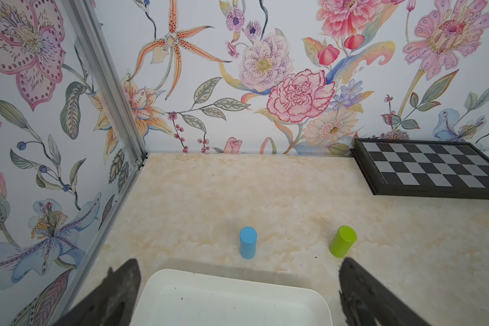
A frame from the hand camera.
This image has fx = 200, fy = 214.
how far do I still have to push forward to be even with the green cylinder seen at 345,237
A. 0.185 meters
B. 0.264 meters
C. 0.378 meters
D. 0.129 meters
A
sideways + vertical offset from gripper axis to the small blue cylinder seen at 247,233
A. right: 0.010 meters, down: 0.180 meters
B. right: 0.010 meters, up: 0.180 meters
A
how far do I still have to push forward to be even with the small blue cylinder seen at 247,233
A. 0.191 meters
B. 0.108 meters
A
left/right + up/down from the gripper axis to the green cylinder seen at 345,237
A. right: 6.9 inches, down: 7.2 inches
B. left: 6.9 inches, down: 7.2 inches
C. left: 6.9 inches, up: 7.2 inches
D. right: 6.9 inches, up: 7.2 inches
A
